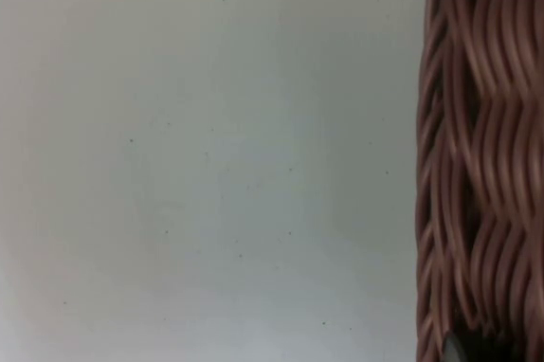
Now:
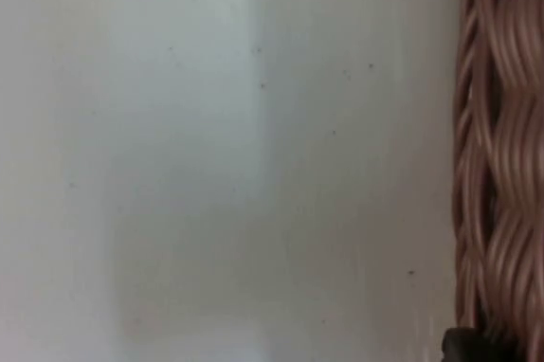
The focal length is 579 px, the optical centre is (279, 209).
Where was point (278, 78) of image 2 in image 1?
[232, 270]
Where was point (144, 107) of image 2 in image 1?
[178, 298]
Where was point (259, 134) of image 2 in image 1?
[227, 295]
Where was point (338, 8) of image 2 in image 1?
[254, 233]
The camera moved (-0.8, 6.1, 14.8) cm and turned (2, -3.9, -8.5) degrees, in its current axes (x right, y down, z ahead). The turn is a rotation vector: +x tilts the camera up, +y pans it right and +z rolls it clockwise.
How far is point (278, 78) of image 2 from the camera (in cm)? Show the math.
In image 1: (232, 270)
Lens distortion: small
With the camera's turn undone = (232, 270) rotated by (-2, 3.9, 8.5) degrees = (261, 285)
Shift in y = 285 - 78 = 207 px
Pixels from centre = 285 - 209 = 76 px
Depth = (focal length * move down - pixels from centre * move ahead) / shift = (579 * 6.1 - 76 * 14.8) / 207 = (3531.9 - 1124.8) / 207 = 2407.1 / 207 = 11.6 cm
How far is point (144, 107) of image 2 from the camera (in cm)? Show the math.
In image 1: (178, 298)
Lens distortion: small
With the camera's turn undone = (178, 298) rotated by (-2, 3.9, 8.5) degrees = (204, 305)
Shift in y = 305 - 107 = 198 px
Pixels from centre = 305 - 209 = 96 px
Depth = (focal length * move down - pixels from centre * move ahead) / shift = (579 * 6.1 - 96 * 14.8) / 198 = (3531.9 - 1420.8) / 198 = 2111.1 / 198 = 10.7 cm
